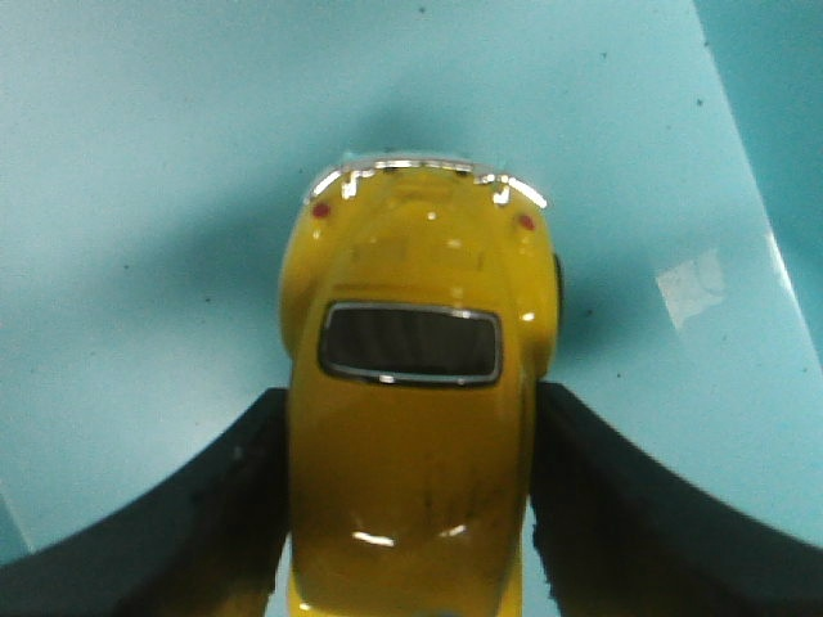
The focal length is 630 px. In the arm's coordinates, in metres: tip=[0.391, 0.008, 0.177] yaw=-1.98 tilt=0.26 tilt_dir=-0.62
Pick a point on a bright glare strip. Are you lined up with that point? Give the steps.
Bright glare strip: at (378, 540)
Going straight down, the gripper lands at: (410, 463)
Gap right in the picture ≈ -0.006 m
Gap up in the picture ≈ -0.001 m
Picture right, in the arm's axes = (cos(yaw), sin(yaw)) = (cos(-1.98), sin(-1.98)) = (-0.398, -0.917)
Picture up, in the arm's axes = (-sin(yaw), cos(yaw)) = (0.917, -0.398)
Move = gap right * picture right + gap up * picture up = -0.006 * (-0.398, -0.917) + (-0.001) * (0.917, -0.398) = (0.001, 0.006) m
Target = tip + move = (0.391, 0.008) + (0.001, 0.006) = (0.392, 0.014) m
Length of the move = sqrt(0.001^2 + 0.006^2) = 0.006 m
Lined up (within 0.02 m)? 0.006 < 0.02, so yes
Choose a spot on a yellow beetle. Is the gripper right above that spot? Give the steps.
Yellow beetle: at (421, 282)
Going straight down, the gripper lands at: (410, 463)
Gap right in the picture ≈ -0.002 m
Gap up in the picture ≈ 0.036 m
Picture right, in the arm's axes = (cos(yaw), sin(yaw)) = (cos(-1.98), sin(-1.98)) = (-0.398, -0.917)
Picture up, in the arm's axes = (-sin(yaw), cos(yaw)) = (0.917, -0.398)
Move = gap right * picture right + gap up * picture up = -0.002 * (-0.398, -0.917) + 0.036 * (0.917, -0.398) = (0.034, -0.012) m
Target = tip + move = (0.391, 0.008) + (0.034, -0.012) = (0.425, -0.004) m
Length of the move = sqrt(0.034^2 + (-0.012)^2) = 0.036 m
Lined up (within 0.02 m)? 0.036 >= 0.02, so no
